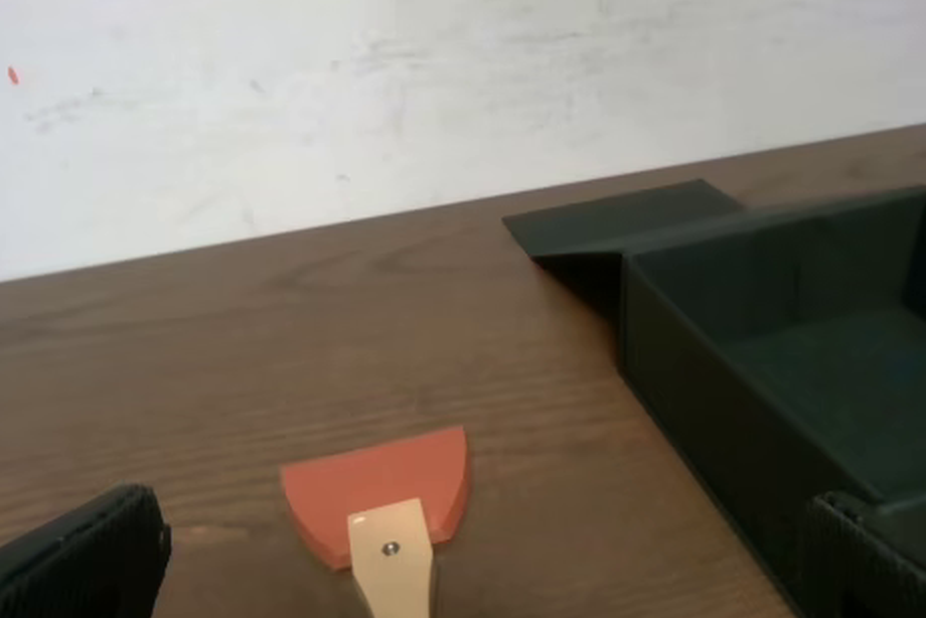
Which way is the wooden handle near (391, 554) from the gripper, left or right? left
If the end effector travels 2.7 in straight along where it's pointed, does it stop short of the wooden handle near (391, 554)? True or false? true
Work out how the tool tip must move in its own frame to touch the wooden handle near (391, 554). left 1.5 in, then down 5.7 in, then forward 5.0 in
